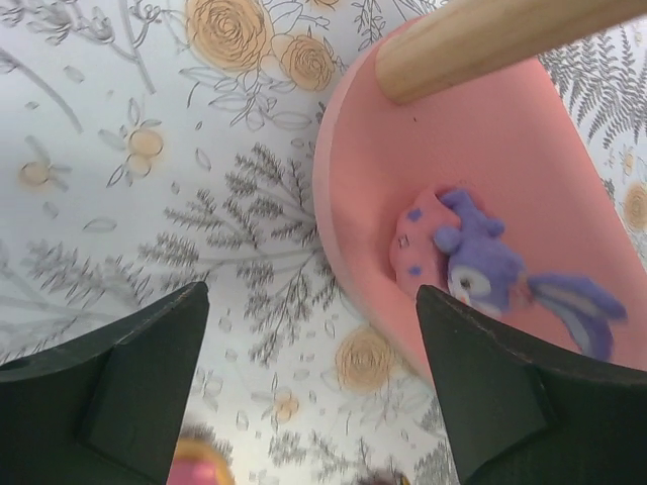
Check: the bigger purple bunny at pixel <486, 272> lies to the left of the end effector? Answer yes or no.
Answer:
No
